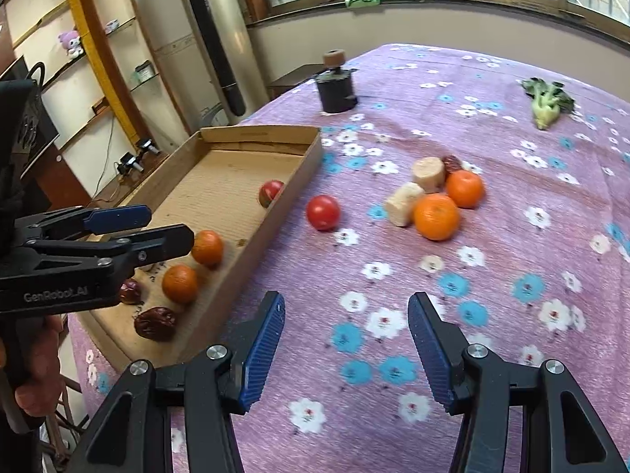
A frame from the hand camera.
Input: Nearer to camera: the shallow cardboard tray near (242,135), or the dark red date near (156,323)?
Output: The dark red date is nearer.
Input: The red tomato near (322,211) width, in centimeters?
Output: It measures about 3.0 cm.
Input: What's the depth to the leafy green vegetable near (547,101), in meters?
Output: Looks like 0.295 m.
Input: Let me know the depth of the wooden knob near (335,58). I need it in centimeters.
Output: Estimated at 35.4 cm.
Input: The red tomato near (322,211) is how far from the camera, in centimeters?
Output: About 23.2 cm.
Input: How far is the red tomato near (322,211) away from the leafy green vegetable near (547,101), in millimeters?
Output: The distance is about 358 mm.
